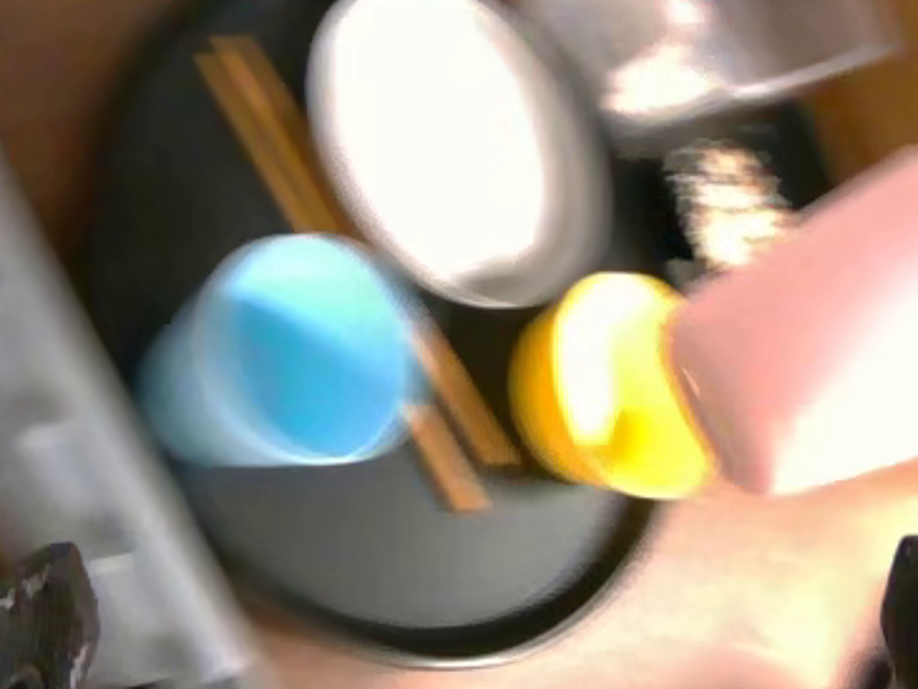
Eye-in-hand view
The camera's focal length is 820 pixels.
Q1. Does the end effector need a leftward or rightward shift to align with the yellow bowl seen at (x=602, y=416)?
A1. right

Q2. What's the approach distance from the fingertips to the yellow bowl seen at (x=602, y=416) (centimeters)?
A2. about 29.5 centimeters

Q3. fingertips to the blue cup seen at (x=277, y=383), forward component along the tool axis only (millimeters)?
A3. about 185 millimeters

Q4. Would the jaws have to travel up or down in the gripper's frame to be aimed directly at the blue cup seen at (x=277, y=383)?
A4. down

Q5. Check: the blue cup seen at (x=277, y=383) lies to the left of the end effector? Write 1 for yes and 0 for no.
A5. 1

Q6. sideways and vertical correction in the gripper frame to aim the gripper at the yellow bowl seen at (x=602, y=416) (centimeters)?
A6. right by 5.8 centimeters; down by 17.8 centimeters

